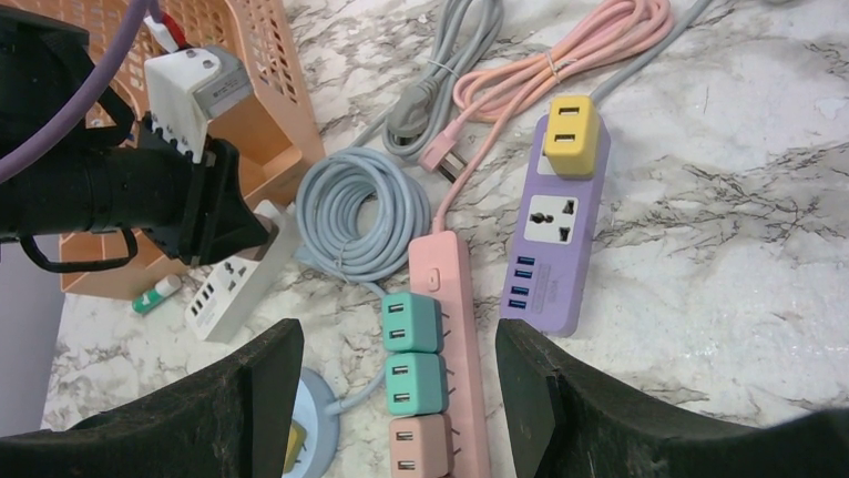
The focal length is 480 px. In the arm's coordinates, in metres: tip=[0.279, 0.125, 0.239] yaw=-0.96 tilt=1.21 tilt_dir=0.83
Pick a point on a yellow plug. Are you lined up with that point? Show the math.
Yellow plug: pixel (573, 126)
Spot straight below the gripper: (567, 370)
Offset right in the image ≈ 0.035 m
Offset up in the image ≈ 0.142 m
Image right, in the arm's axes = (cos(yaw), sin(yaw)) = (cos(-0.96), sin(-0.96)) = (0.574, -0.819)
Image up, in the arm's axes = (-sin(yaw), cos(yaw)) = (0.819, 0.574)
Move = offset right · image right + offset up · image up = 0.035 · (0.574, -0.819) + 0.142 · (0.819, 0.574) = (0.136, 0.053) m
New position = tip + move = (0.279, 0.125) + (0.136, 0.053) = (0.415, 0.178) m
Length of the move = √(0.136² + 0.053²) = 0.146 m
Lined up (within 0.02 m)? 0.146 ≥ 0.02, so no
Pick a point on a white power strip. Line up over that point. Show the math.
White power strip: pixel (224, 302)
Spot straight below the gripper: (567, 370)
Offset right in the image ≈ -0.328 m
Offset up in the image ≈ 0.079 m
Image right, in the arm's axes = (cos(yaw), sin(yaw)) = (cos(-0.96), sin(-0.96)) = (0.574, -0.819)
Image up, in the arm's axes = (-sin(yaw), cos(yaw)) = (0.819, 0.574)
Move = offset right · image right + offset up · image up = -0.328 · (0.574, -0.819) + 0.079 · (0.819, 0.574) = (-0.124, 0.314) m
New position = tip + move = (0.279, 0.125) + (-0.124, 0.314) = (0.155, 0.439) m
Length of the move = √((-0.124)² + 0.314²) = 0.338 m
Already lined up (within 0.02 m)? 0.338 ≥ 0.02, so no
